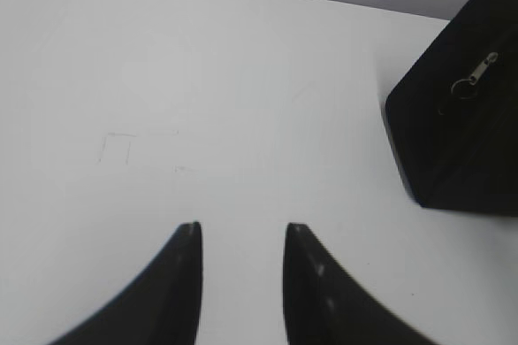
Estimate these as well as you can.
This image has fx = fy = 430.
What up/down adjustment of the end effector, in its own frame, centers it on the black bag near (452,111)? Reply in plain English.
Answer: The up/down offset of the black bag near (452,111) from the tool axis, in the end effector's frame, is 0.037 m down.
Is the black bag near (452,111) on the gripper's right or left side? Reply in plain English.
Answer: For alignment with the black bag near (452,111), the direction of travel is right.
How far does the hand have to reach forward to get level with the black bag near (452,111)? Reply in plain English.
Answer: Moving straight along its axis, the tool tip reaches the level of the black bag near (452,111) after 0.263 m.
